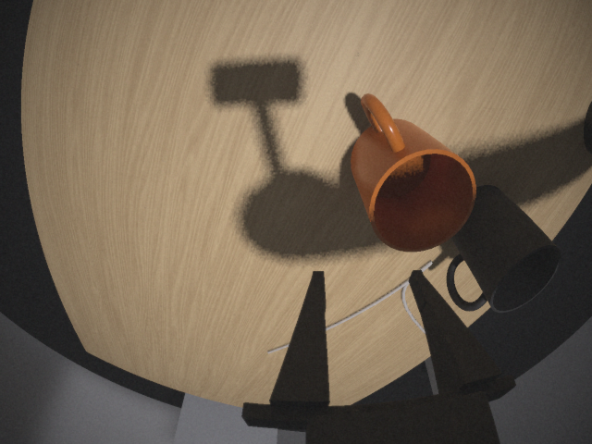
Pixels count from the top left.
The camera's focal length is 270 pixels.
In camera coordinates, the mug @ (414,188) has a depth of 0.248 m.
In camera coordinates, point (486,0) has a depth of 0.137 m.
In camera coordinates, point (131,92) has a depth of 0.201 m.
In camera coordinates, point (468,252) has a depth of 0.229 m.
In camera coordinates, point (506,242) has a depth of 0.182 m.
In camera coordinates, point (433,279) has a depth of 0.326 m.
